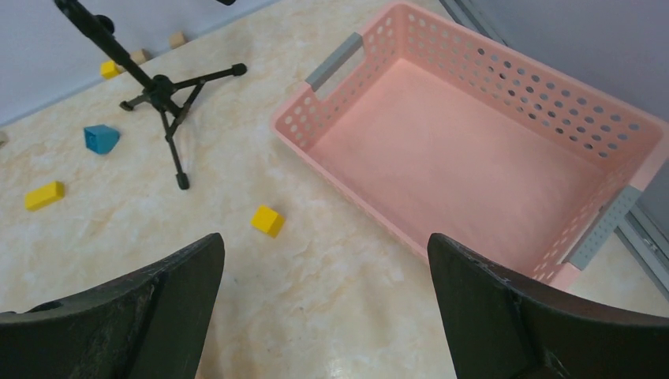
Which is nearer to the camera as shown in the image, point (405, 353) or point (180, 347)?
point (180, 347)

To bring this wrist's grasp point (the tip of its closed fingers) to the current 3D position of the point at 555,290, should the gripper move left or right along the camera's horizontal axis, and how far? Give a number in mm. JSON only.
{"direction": "right", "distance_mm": 58}

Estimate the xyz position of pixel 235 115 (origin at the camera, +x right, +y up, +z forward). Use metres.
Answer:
(-0.137, 0.105, 0.471)

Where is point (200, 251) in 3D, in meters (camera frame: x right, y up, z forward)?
(-0.047, -0.021, 0.119)

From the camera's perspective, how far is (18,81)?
541 millimetres

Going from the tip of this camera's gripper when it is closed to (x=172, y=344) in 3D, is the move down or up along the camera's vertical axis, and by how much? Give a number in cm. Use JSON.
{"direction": "down", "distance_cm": 2.4}

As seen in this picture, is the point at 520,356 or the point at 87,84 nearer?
the point at 520,356

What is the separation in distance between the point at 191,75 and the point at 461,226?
1.449ft

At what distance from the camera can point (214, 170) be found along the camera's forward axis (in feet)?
1.455

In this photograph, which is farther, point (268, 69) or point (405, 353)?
point (268, 69)

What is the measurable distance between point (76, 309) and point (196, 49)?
55.7 cm

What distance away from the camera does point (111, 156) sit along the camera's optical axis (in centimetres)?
48.9

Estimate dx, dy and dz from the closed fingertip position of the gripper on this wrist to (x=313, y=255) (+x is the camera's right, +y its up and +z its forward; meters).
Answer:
(-0.019, -0.049, 0.226)

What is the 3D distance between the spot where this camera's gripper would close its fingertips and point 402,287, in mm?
222

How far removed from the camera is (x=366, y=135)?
0.415 m

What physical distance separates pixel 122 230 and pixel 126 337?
427mm

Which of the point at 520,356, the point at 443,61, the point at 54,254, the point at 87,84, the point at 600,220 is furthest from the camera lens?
the point at 87,84

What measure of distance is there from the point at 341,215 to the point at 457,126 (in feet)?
0.557

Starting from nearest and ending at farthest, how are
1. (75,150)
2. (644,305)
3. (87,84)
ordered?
(644,305)
(75,150)
(87,84)

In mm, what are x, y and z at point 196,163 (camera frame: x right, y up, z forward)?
(-185, 38, 454)

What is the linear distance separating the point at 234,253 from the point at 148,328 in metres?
0.319

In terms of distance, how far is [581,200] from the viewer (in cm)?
33.8

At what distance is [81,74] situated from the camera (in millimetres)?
564

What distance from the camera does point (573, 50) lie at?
36.2cm

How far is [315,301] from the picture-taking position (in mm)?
357

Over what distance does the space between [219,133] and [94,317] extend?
1.399ft

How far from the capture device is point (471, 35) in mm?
344
